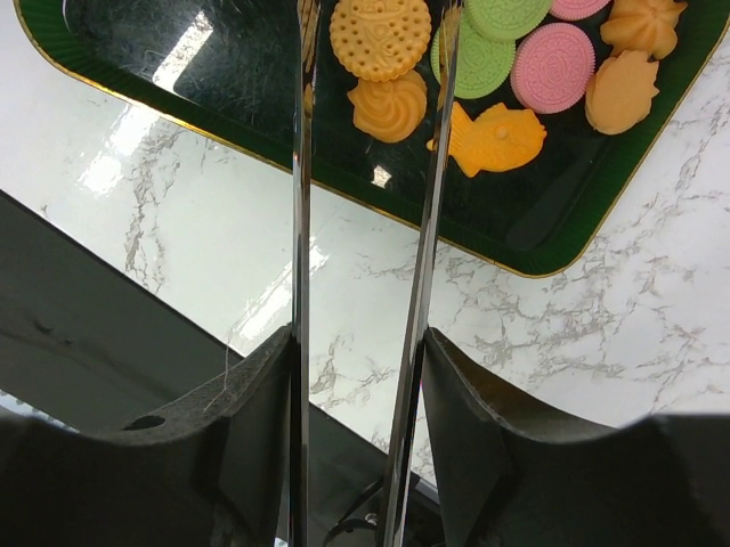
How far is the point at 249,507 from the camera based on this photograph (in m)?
0.09

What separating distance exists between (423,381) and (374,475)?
0.774 feet

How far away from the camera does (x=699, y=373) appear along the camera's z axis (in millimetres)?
333

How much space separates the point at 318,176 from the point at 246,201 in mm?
49

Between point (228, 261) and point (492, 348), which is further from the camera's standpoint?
point (492, 348)

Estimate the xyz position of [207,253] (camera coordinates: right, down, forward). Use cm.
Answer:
(-9.4, -1.3, 26.8)

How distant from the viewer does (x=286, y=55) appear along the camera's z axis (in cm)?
22.9

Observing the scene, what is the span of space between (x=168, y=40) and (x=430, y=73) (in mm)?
135

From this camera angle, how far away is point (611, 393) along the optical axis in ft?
1.09

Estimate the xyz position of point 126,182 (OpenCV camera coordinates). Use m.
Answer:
(-0.134, -0.052, 0.250)

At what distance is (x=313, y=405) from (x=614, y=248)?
0.23m

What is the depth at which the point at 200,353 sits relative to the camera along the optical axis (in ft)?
0.95

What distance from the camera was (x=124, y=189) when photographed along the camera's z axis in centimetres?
25.1

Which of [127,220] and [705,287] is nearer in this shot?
[127,220]

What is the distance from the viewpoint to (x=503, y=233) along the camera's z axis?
0.905 feet

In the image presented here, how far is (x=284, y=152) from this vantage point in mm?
240

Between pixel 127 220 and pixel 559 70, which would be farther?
pixel 127 220

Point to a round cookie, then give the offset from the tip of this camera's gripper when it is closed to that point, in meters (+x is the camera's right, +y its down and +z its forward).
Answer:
(381, 38), offset (0.011, -0.134, 0.063)
